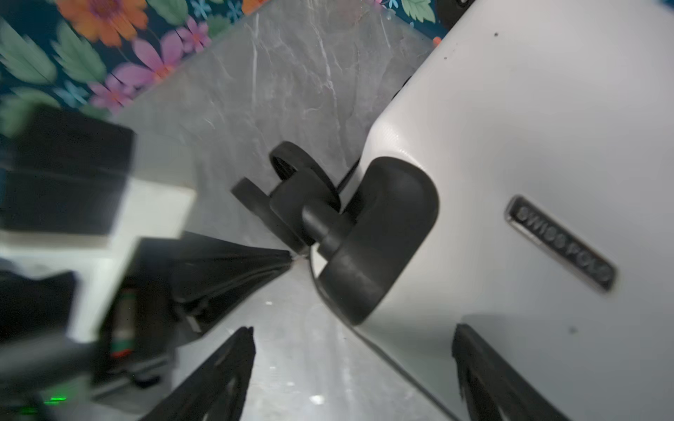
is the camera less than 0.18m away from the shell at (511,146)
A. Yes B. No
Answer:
A
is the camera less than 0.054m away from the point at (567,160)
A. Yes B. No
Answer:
B
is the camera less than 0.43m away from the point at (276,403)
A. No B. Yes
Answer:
B
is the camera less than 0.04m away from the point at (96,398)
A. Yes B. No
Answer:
B
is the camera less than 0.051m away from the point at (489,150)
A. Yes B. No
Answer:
B
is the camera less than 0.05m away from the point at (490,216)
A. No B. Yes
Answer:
A
